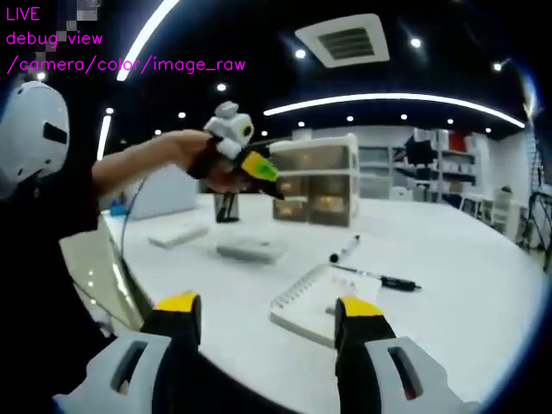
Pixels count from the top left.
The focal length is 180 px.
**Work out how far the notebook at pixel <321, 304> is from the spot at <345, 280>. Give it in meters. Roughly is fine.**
0.05 m.

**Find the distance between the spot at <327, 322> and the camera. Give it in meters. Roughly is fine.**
0.13 m.

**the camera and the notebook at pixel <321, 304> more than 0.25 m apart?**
No.

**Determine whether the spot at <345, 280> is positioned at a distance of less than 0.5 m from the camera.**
Yes.

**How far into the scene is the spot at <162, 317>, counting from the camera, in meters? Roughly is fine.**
0.07 m.

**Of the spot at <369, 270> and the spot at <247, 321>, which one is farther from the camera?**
The spot at <369, 270>.

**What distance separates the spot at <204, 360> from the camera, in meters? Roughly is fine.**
0.10 m.

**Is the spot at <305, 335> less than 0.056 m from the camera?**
No.

